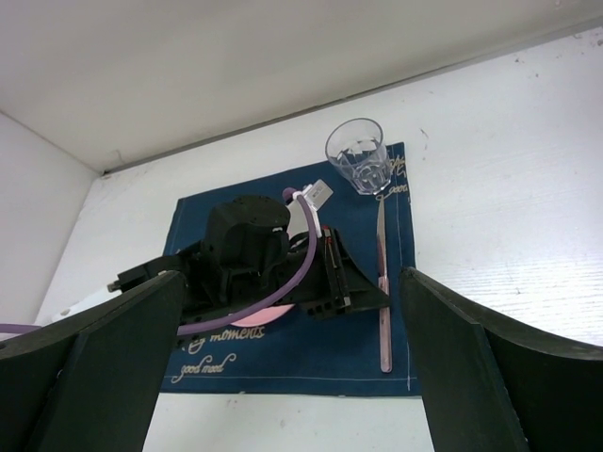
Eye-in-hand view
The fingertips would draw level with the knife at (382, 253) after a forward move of 8.6 in.
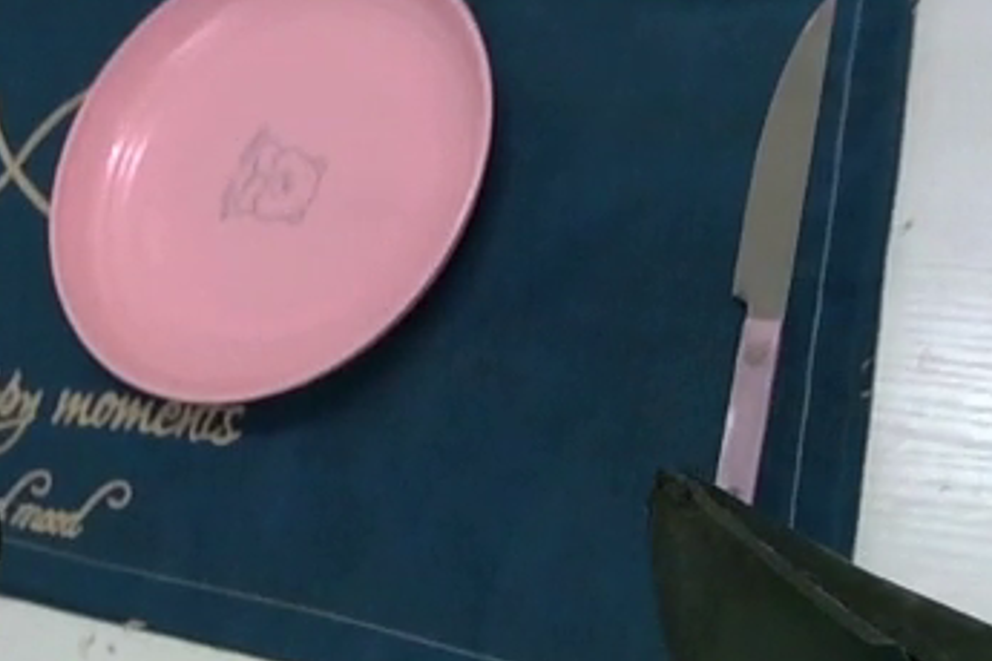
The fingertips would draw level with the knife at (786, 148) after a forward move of 8.4 in.
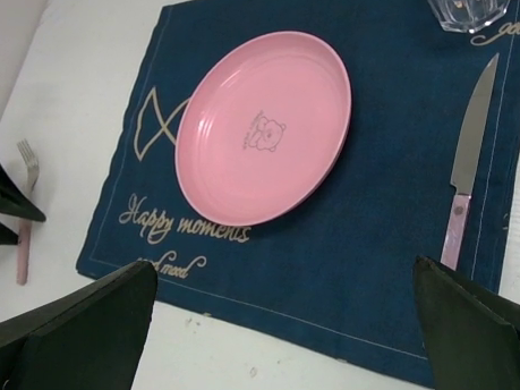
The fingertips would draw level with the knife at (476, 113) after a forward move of 7.8 in.
